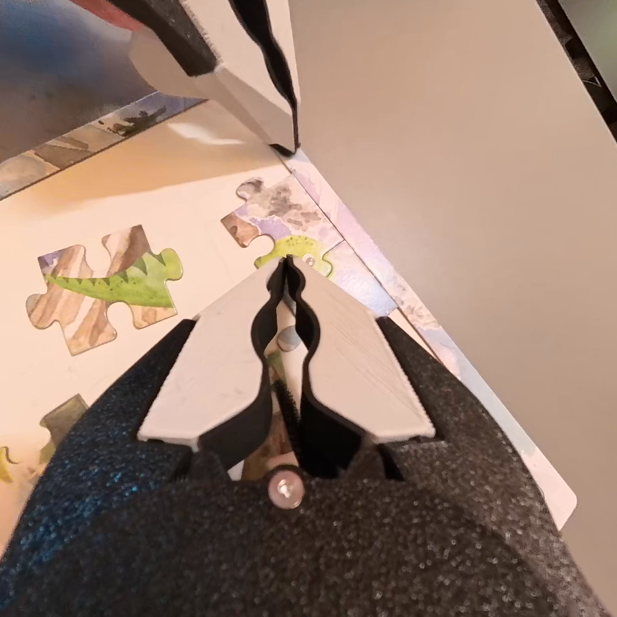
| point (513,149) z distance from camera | 20.6 centimetres. |
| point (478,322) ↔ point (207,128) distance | 18.2 centimetres. |
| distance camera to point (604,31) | 24.6 centimetres. |
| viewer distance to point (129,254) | 13.9 centimetres. |
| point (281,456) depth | 14.3 centimetres. |
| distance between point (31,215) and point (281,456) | 15.7 centimetres. |
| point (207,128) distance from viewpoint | 15.7 centimetres. |
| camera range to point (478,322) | 18.0 centimetres. |
